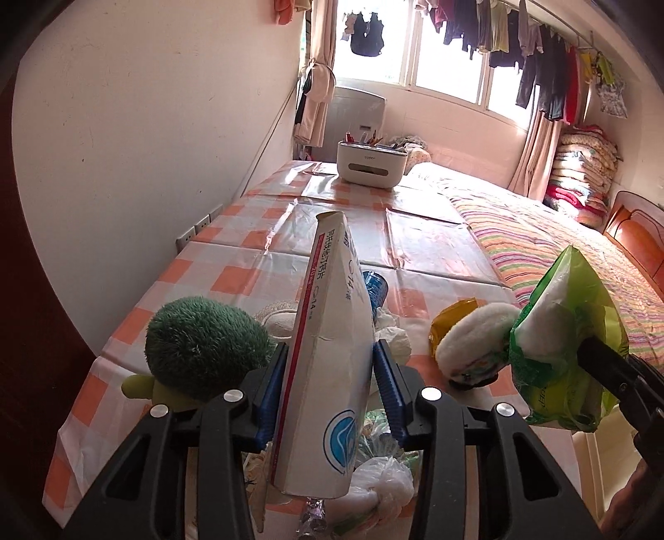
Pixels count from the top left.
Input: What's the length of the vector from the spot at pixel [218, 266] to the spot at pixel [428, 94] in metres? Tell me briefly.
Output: Just about 2.642 m.
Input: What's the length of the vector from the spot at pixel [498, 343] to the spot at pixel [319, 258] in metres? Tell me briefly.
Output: Just about 0.155 m.
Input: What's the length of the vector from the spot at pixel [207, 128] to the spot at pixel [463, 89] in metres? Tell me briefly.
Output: Just about 2.556 m.
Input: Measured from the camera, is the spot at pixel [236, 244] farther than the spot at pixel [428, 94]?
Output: no
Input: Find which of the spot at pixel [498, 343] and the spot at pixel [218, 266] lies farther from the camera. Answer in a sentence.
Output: The spot at pixel [218, 266] is deeper.
